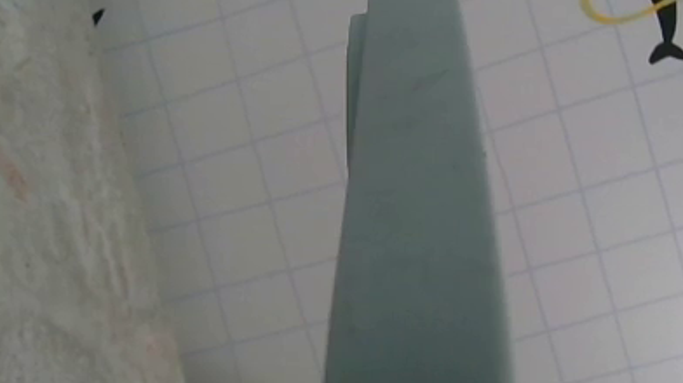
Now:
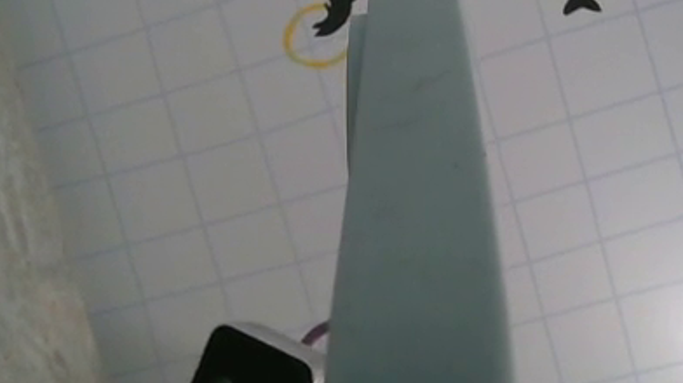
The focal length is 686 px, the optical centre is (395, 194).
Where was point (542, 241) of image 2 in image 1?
[628, 291]
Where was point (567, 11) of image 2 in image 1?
[652, 60]
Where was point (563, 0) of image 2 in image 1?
[649, 49]
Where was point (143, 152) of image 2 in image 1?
[233, 198]
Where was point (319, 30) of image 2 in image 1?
hidden
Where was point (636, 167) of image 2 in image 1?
out of view
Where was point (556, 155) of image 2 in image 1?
[642, 204]
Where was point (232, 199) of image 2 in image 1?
[318, 244]
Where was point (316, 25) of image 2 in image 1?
hidden
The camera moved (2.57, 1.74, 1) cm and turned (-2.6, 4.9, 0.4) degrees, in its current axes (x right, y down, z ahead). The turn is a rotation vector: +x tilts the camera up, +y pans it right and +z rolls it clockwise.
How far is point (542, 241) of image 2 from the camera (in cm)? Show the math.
In image 1: (628, 291)
Lens distortion: small
With the camera's turn undone = (628, 291) rotated by (2.6, -4.9, -0.4) degrees = (564, 256)
Disparity in x = 564 − 542 = 22 px
Pixels from centre = 564 − 395 = 169 px
Depth = (focal length × move right − pixels from centre × move ahead) / disparity = (686 × 2.57 − 169 × 1) / 22 = (1763.02 − 169) / 22 = 1594.02 / 22 = 72.5 cm
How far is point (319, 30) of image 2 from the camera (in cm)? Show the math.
In image 1: hidden, so can't triangulate
Estimated depth ≈ 71.3 cm
